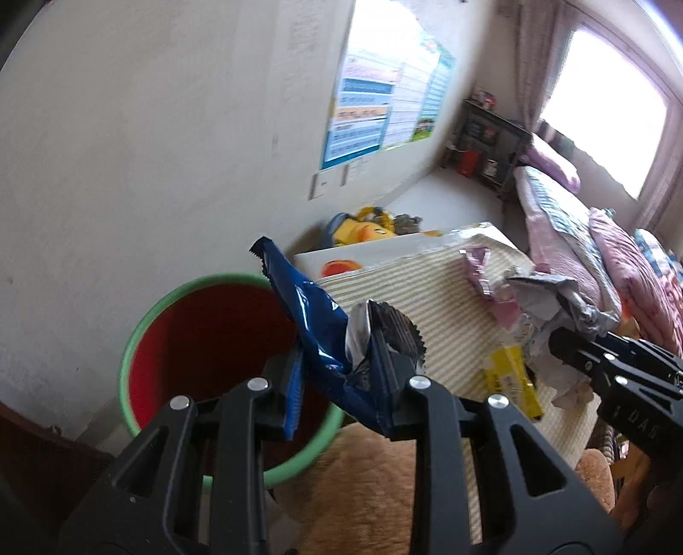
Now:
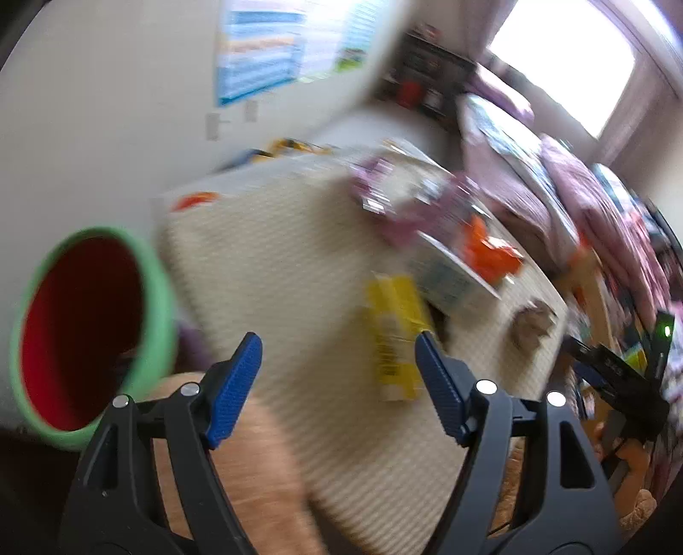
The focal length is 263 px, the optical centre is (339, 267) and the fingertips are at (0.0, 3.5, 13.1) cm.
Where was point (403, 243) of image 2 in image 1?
[505, 320]
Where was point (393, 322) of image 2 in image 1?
[511, 379]
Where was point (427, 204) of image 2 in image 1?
[522, 289]
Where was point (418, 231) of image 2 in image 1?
[521, 311]
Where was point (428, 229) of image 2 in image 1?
[526, 310]
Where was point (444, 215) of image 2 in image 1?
[536, 299]
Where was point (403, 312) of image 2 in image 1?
[518, 372]
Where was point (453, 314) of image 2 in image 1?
[539, 373]
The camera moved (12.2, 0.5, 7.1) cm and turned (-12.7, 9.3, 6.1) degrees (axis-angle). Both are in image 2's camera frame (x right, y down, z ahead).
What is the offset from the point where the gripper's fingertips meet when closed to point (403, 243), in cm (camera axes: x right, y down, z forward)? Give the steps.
Same point in image 1: (505, 320)
Lens distortion: too large to triangulate
Estimated depth ≈ 32.4 cm
Right of the camera ≈ 8.0 cm
Down from the camera ≈ -3.1 cm
Offset = (right, down, depth) - fingertips = (8.0, -3.1, 32.4) - (0.0, 3.5, 13.1) = (8.0, -6.6, 19.3) cm
If I closed now, would that point be between the fingertips? no
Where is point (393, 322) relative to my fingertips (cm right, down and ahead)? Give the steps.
Same point in image 1: (511, 379)
Lens distortion: too large to triangulate
Estimated depth ≈ 22.6 cm
Right of the camera ≈ 4.7 cm
Down from the camera ≈ 4.9 cm
Offset = (right, down, depth) - fingertips = (4.7, 4.9, 22.6) - (0.0, 3.5, 13.1) = (4.7, 1.4, 9.5) cm
If I closed now, would that point be between the fingertips? no
